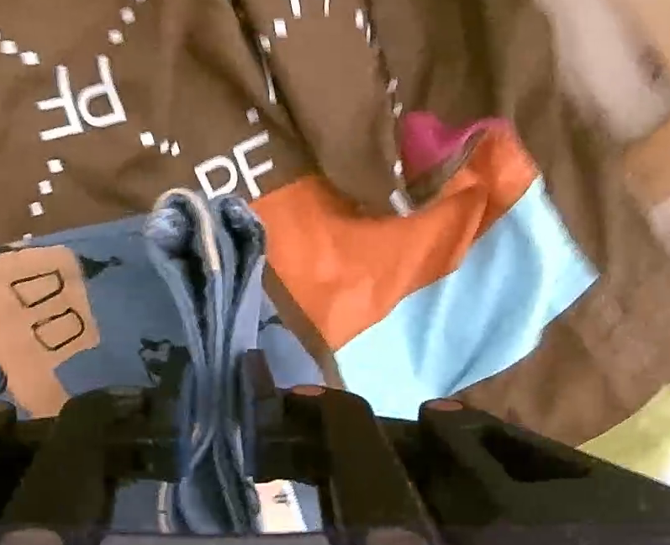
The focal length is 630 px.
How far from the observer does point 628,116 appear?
0.422 metres

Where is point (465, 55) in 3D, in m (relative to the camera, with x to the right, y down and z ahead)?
(0.068, -0.106, 0.296)

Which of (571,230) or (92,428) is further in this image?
(571,230)

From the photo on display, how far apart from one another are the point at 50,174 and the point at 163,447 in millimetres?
144

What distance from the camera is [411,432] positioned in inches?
3.81

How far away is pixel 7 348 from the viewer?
0.176 metres

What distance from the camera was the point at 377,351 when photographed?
0.261 meters

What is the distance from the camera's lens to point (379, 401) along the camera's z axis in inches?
10.11

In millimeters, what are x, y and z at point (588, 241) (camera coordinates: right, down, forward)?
(124, -12, 285)

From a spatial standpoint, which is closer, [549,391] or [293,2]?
[293,2]

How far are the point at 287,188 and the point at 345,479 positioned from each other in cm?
18.4

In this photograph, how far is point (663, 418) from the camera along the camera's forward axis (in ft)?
0.907

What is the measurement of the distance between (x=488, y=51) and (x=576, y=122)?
7.4 centimetres

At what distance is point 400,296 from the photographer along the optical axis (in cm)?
26.9

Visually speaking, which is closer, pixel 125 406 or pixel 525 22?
pixel 125 406

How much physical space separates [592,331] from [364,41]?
0.540 ft

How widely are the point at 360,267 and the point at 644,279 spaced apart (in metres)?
0.151

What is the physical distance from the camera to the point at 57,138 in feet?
0.669

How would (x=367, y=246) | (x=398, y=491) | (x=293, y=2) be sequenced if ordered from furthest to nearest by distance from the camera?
(x=367, y=246) > (x=293, y=2) > (x=398, y=491)

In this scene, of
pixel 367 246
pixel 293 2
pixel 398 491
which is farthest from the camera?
pixel 367 246

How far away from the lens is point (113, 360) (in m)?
0.197

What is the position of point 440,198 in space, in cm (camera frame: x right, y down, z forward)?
(4.5, -3.1, 26.2)

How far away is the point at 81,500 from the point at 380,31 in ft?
0.788
